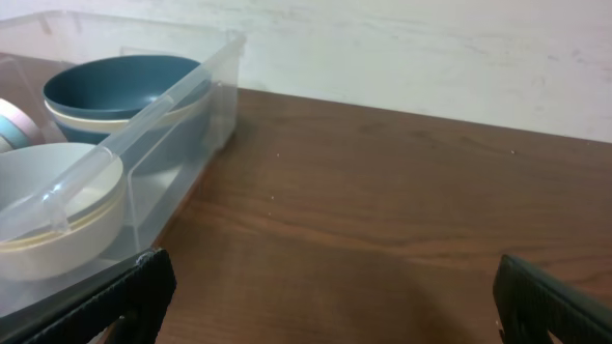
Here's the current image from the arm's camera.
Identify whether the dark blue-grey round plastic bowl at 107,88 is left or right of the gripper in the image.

Left

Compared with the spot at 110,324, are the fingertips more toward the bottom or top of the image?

Top

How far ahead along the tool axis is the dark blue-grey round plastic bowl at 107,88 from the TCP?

0.329 metres

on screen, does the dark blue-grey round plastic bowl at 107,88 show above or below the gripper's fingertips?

Above

